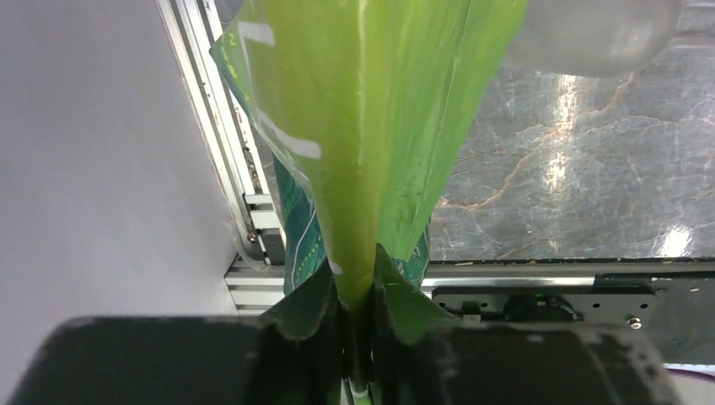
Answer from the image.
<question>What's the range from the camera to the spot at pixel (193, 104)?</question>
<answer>317 mm</answer>
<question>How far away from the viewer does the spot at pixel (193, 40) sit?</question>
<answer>283 mm</answer>
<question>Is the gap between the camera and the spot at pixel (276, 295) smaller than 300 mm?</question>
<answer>no</answer>
